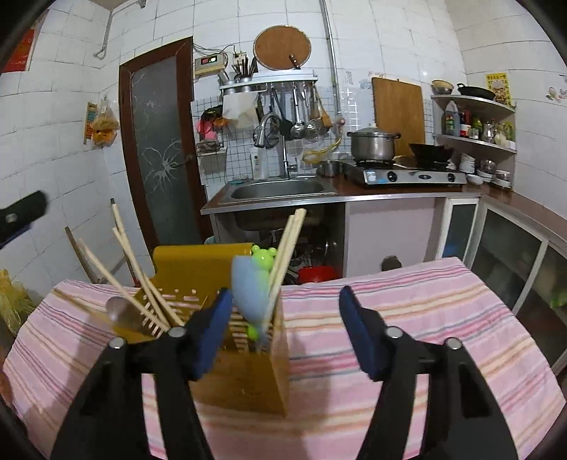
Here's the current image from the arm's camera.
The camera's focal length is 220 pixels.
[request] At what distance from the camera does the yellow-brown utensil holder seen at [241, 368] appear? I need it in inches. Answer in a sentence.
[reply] In this image, the depth of the yellow-brown utensil holder seen at [241, 368] is roughly 5.1 inches.
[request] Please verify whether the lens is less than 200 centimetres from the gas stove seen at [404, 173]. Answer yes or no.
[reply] yes
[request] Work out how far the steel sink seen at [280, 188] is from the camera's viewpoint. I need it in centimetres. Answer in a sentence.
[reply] The steel sink seen at [280, 188] sits 109.5 centimetres from the camera.
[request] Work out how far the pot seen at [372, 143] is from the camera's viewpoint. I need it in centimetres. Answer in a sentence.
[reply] Looking through the camera, the pot seen at [372, 143] is about 95.9 centimetres away.
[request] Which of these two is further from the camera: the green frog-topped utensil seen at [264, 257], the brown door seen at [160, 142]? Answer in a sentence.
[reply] Seen from the camera, of the green frog-topped utensil seen at [264, 257] and the brown door seen at [160, 142] the further one is the brown door.
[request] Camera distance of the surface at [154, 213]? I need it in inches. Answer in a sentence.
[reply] The camera is separated from the surface at [154, 213] by 59.0 inches.
